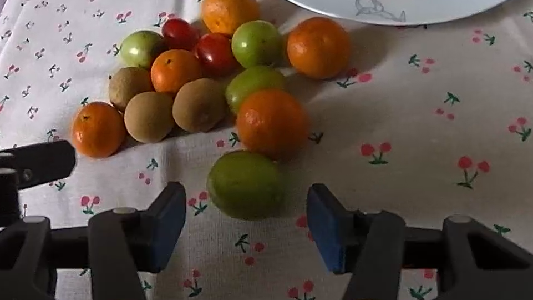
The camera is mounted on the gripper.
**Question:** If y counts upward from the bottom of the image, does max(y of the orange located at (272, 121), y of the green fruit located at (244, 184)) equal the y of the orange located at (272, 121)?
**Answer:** yes

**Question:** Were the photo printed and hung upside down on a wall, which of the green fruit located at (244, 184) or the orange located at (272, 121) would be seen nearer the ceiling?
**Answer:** the green fruit

